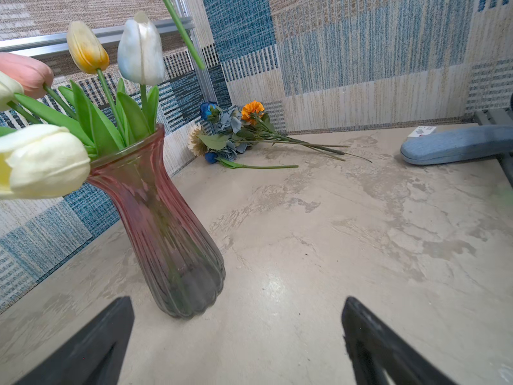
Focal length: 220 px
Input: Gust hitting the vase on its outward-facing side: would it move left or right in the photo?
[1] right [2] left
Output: 1
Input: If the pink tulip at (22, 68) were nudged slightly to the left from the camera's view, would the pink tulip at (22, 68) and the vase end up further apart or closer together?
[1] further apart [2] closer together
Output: 1
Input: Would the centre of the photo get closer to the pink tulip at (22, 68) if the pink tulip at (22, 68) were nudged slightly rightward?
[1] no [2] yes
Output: 2
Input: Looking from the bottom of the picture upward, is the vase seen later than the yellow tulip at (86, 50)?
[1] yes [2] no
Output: 2
